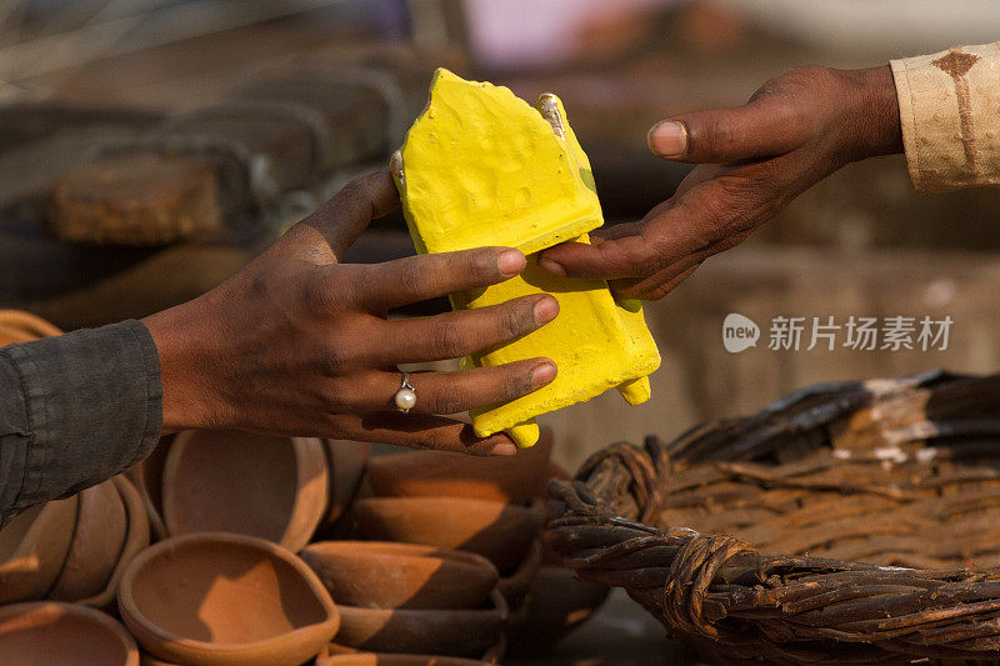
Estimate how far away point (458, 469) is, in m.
2.841
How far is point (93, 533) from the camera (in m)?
2.746
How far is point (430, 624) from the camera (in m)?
2.758
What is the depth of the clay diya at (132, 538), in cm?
277.1
